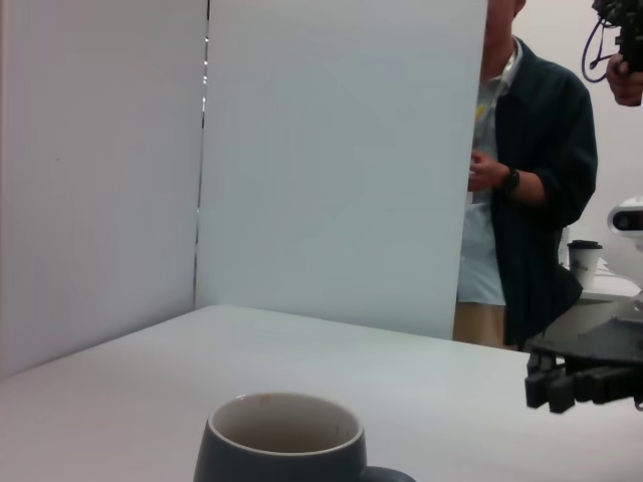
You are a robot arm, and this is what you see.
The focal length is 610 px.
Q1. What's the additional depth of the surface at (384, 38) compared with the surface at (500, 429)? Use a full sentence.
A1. Taking the surface at (500, 429) as the reference, the surface at (384, 38) is farther away by 13.8 in.

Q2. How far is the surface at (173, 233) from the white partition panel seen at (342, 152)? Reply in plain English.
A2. Straight-line distance, the surface at (173, 233) to the white partition panel seen at (342, 152): 11.1 in.

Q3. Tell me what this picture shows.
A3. A dark mug sits in front of a white table with white panels, while a person in a dark jacket stands behind and part of a robotic device shows at the right.

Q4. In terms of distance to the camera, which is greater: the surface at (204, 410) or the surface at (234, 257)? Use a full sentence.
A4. In this photo, of the surface at (204, 410) and the surface at (234, 257), the more distant one is the surface at (234, 257).

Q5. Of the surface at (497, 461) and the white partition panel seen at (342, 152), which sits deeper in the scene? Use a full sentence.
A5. Between the white partition panel seen at (342, 152) and the surface at (497, 461), the one that lies farther from the camera is the white partition panel seen at (342, 152).

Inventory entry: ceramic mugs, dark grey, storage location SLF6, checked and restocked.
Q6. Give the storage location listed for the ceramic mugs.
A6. SLF6

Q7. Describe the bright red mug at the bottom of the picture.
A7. The mug is dark grey, not red.

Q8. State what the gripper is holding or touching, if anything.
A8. The gripper does not appear to be holding or touching anything.

